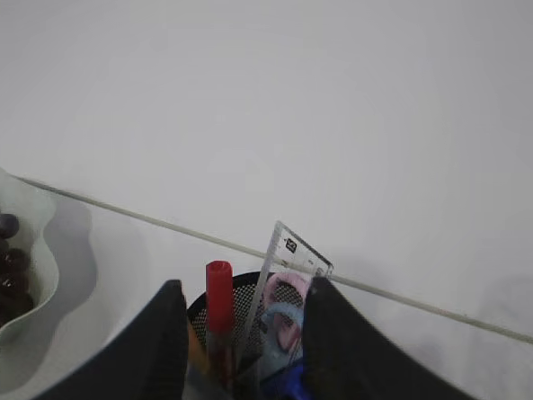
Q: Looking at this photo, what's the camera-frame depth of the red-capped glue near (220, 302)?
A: Measured from the camera, the red-capped glue near (220, 302) is 0.194 m away.
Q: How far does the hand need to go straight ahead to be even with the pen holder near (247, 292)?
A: Moving straight along its axis, the tool tip reaches the level of the pen holder near (247, 292) after 0.075 m.
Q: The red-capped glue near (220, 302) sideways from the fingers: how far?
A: The lateral move that lines the hand up with the red-capped glue near (220, 302) is 0.009 m to the left.
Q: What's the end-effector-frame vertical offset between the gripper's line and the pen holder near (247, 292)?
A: On the wrist cam picture, the pen holder near (247, 292) is away from where the fingers aim, vertically, by 0.056 m down.
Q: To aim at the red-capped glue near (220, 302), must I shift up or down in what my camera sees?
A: Pointing the TCP at the red-capped glue near (220, 302) means moving it in the image down.
